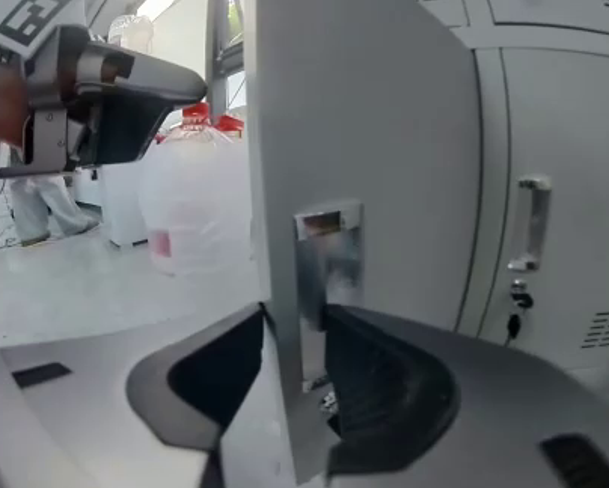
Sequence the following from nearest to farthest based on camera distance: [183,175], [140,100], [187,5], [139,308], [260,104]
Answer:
1. [260,104]
2. [140,100]
3. [183,175]
4. [139,308]
5. [187,5]

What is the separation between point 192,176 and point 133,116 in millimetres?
261

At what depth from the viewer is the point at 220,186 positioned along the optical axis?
1.408 feet

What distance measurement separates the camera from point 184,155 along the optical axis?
0.384 m

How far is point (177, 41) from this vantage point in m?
1.221

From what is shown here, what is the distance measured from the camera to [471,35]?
13.7 centimetres

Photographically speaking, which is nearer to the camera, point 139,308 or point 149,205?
point 149,205

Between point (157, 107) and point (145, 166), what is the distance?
0.314m

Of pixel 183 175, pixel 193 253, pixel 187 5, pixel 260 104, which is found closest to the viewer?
pixel 260 104

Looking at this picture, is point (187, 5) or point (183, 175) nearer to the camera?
point (183, 175)

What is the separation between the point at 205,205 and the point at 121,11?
3.595 meters

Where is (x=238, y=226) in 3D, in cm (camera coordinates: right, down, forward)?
(-13.9, -3.4, 47.2)

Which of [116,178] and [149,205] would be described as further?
[116,178]

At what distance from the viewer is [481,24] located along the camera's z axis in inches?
5.32

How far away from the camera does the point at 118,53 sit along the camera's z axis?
0.097 meters

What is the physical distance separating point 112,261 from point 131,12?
311.7cm

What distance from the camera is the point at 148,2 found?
1266 mm

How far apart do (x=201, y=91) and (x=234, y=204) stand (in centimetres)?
31.0

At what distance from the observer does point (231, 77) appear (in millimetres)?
1172

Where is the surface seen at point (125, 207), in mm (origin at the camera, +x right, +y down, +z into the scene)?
(-981, -160, 1041)

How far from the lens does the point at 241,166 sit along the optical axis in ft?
1.503

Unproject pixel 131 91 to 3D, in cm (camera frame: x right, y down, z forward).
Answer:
(-13.1, -10.8, 11.8)

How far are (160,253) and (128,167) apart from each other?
38.40 inches
